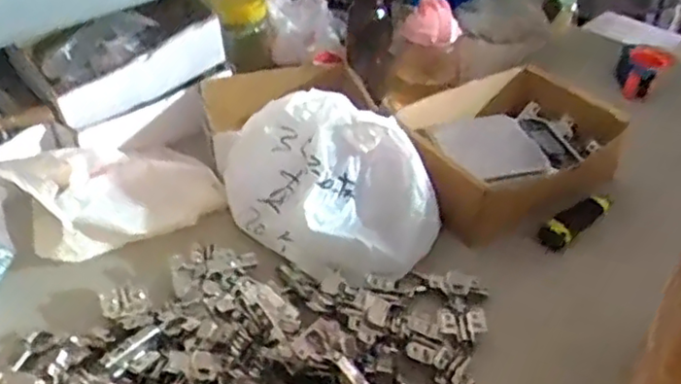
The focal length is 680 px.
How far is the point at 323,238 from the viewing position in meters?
0.836

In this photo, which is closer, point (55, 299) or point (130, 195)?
point (55, 299)

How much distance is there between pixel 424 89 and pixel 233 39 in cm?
37.5

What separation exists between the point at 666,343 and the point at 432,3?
783mm

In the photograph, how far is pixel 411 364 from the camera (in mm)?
754

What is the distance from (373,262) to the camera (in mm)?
837

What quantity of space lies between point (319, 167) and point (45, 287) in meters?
0.375

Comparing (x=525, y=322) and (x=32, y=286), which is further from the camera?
(x=525, y=322)

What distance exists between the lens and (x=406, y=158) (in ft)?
2.847

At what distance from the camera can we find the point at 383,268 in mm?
841

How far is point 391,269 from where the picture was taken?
2.763 ft

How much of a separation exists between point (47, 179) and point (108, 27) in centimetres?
30.6

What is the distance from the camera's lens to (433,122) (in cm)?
108.6

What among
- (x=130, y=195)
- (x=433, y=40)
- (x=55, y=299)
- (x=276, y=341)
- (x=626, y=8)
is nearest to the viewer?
(x=276, y=341)

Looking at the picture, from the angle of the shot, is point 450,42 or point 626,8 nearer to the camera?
point 450,42

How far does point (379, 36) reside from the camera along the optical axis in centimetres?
119.8

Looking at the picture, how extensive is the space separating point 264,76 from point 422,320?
1.734 ft

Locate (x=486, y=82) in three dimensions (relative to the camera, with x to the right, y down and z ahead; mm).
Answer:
(227, -171, 1060)

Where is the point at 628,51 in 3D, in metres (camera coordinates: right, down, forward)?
(0.539, -0.264, 1.278)

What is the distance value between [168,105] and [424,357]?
591mm

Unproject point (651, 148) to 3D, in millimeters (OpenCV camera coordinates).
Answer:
(516, -73, 1134)

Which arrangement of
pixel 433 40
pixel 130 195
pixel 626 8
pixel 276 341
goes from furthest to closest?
1. pixel 626 8
2. pixel 433 40
3. pixel 130 195
4. pixel 276 341

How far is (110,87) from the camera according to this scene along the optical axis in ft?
3.312
